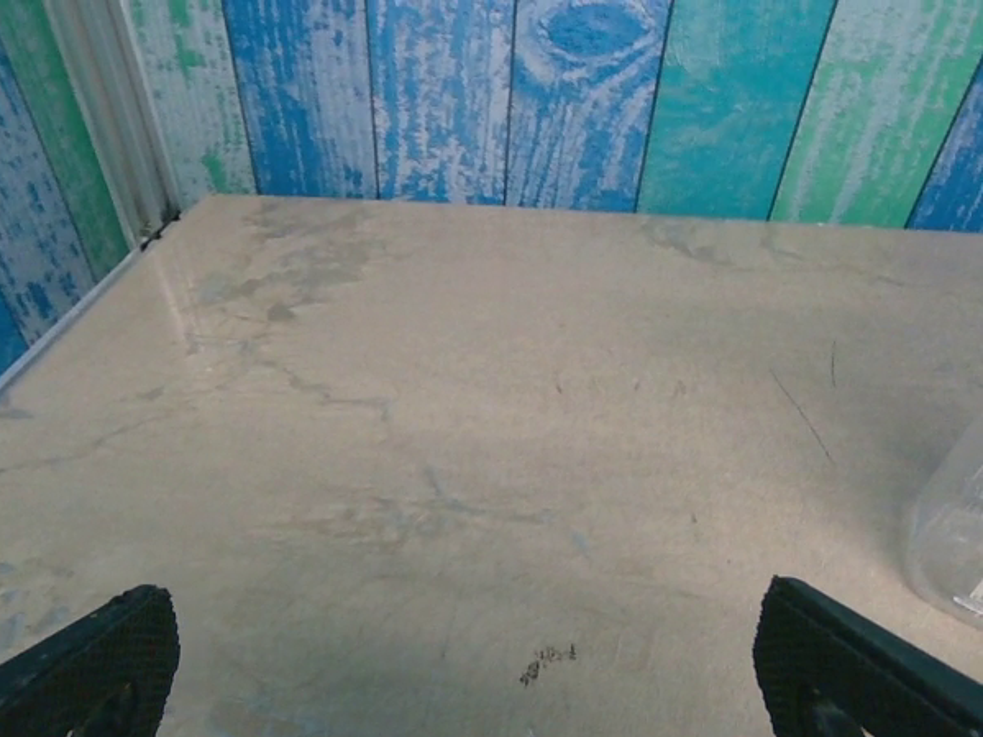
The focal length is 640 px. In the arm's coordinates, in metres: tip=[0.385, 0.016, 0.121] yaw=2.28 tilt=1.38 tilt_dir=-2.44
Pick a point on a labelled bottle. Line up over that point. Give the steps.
Labelled bottle: pixel (944, 550)
Spot straight below the gripper: below the image
Error right in the image ≈ 0.180 m
Error up in the image ≈ 0.095 m
Image right, in the arm's axes = (cos(yaw), sin(yaw)) = (cos(2.28), sin(2.28)) = (-0.651, 0.759)
Image up, in the arm's axes = (-sin(yaw), cos(yaw)) = (-0.759, -0.651)
Move = error right × image right + error up × image up = 0.180 × (-0.651, 0.759) + 0.095 × (-0.759, -0.651) = (-0.189, 0.075) m
Target = tip + move = (0.385, 0.016) + (-0.189, 0.075) = (0.196, 0.091) m
Distance to move = √((-0.189)² + 0.075²) = 0.203 m
Lined up to begin with (within 0.02 m)? 0.203 ≥ 0.02, so no
